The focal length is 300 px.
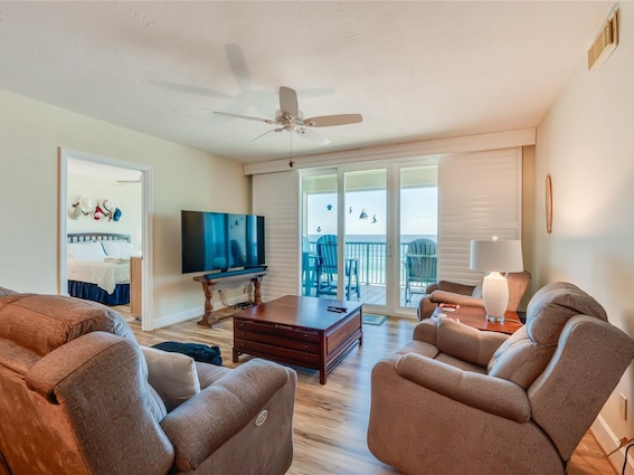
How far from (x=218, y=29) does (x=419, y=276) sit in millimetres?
3643

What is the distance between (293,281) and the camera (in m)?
4.99

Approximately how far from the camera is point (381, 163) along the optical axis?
434 centimetres

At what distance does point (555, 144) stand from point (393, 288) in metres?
2.54

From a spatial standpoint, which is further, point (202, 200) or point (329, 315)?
point (202, 200)

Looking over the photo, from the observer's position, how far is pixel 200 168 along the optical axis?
4542 mm

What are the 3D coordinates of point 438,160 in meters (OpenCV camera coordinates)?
(1.65, -1.04, 3.97)

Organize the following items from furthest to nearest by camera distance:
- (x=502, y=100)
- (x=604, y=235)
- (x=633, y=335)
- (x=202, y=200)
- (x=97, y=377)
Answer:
(x=202, y=200)
(x=502, y=100)
(x=604, y=235)
(x=633, y=335)
(x=97, y=377)

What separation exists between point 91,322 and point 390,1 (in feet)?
6.44

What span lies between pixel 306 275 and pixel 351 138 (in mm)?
2381

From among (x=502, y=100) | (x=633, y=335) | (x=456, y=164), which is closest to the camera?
(x=633, y=335)

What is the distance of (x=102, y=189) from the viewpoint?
648 centimetres

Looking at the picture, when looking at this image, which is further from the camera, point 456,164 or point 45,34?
point 456,164

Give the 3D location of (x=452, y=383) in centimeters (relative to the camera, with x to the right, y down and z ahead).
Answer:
(62, 66, 133)

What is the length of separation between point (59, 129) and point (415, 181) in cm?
413

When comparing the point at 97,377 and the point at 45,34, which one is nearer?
the point at 97,377

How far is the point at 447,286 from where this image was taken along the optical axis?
3.55 metres

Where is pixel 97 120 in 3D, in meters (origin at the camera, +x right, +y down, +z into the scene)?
(-2.36, -1.27, 3.33)

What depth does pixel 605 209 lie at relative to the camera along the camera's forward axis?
1685 millimetres

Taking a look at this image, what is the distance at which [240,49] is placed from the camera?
203 cm

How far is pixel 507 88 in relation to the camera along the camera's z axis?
2.51m

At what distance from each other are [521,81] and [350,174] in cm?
256

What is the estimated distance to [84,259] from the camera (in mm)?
5438
